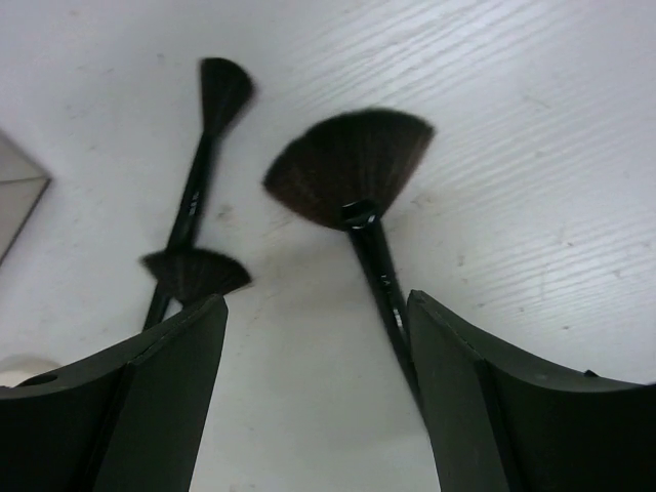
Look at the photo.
Decreasing the gripper's distance from the fan brush @ 195,274 requires a lateral move to the left.
If the robot picked up the fan brush @ 195,274, it would carry it to the thin black handle @ 361,215 by moving it to the right in the frame.
